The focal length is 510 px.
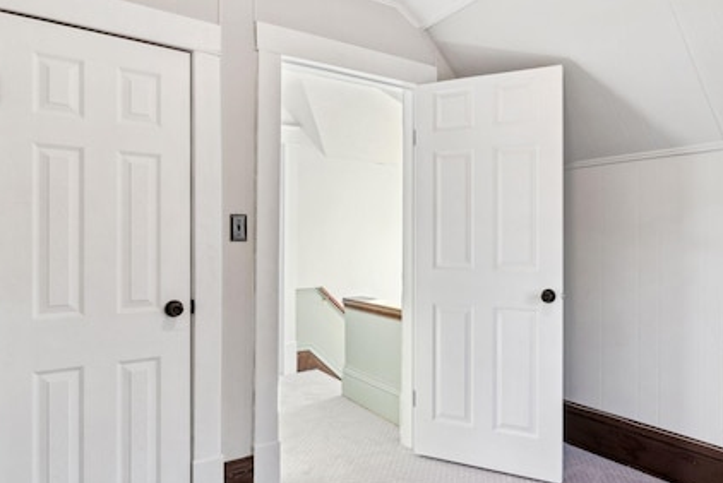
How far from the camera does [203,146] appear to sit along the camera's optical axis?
2164mm

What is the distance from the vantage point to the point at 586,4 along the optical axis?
208 centimetres

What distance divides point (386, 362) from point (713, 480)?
1.95 m

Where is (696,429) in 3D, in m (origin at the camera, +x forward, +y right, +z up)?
(2.22, 1.59, -0.89)

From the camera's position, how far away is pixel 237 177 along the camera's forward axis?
2247mm

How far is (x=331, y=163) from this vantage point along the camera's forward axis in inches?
202

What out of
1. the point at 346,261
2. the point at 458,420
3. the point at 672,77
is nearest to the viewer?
the point at 672,77

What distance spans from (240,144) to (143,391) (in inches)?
41.6

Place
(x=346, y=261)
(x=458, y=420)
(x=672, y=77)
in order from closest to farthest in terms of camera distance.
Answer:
(x=672, y=77) → (x=458, y=420) → (x=346, y=261)

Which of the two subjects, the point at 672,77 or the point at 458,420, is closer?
the point at 672,77

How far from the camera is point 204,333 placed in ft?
7.07

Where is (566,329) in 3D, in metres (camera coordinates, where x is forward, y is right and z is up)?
(2.90, 1.23, -0.53)

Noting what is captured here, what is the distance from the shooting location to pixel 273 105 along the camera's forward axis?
2.32 m

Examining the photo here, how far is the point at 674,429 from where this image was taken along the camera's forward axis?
232cm

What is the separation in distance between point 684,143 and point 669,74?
1.25 feet

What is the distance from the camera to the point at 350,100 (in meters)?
4.58

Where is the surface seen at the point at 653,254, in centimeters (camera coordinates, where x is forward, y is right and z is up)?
(243, 149, -7)

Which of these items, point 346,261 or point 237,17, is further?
point 346,261

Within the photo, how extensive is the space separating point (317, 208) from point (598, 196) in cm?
292

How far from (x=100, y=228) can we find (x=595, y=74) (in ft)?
7.31

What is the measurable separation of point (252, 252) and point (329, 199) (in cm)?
290

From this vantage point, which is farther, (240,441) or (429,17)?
(429,17)

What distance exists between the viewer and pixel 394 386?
3.33m
